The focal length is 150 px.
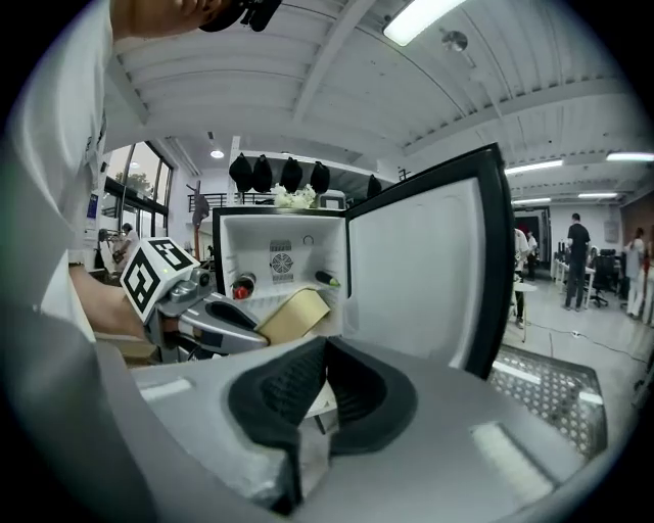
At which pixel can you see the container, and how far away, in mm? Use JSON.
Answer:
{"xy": [294, 312], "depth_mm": 172}

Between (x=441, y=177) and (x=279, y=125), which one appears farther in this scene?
(x=279, y=125)

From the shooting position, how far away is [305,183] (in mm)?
1220

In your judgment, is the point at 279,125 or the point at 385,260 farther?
the point at 279,125

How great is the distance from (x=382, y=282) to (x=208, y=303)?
0.331 meters

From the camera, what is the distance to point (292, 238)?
64.9 centimetres

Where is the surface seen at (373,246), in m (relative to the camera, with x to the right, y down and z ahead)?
(0.111, -0.031, 0.369)

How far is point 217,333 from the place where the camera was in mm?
133

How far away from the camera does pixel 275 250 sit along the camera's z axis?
2.036 feet

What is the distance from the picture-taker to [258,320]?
19.7 cm

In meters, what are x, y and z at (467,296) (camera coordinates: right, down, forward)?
(0.186, 0.050, 0.162)

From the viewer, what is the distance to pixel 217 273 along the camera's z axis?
1.179 ft

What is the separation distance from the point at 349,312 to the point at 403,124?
2.630 m

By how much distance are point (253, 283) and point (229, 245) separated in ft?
0.457

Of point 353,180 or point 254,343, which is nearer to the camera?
point 254,343

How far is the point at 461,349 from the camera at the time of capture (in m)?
0.160

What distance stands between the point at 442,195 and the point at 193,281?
0.364 meters

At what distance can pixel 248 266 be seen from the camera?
0.578 metres
